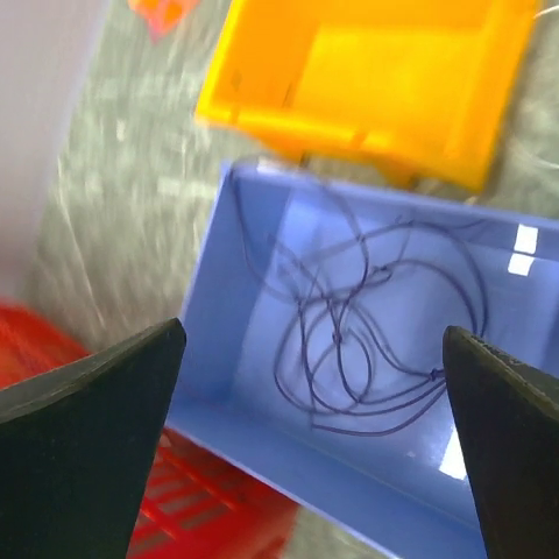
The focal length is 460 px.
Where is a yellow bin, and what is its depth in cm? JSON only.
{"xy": [400, 70], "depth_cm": 31.6}
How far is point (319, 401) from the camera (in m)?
0.310
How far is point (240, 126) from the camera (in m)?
0.283
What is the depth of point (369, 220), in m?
0.307
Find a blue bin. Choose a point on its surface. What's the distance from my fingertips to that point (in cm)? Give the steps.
Where the fingertips would meet: at (311, 336), depth: about 14.9 cm
Blue bin: at (542, 315), depth: about 25.3 cm
Forward = object depth - fingertip depth = 25.3 - 14.9 = 10.4 cm
Right of the fingertips: about 12.5 cm
Down from the fingertips: about 0.0 cm
Distance = sqrt(forward^2 + right^2 + down^2) = sqrt(10.4^2 + 12.5^2 + 0.0^2) = 16.3 cm
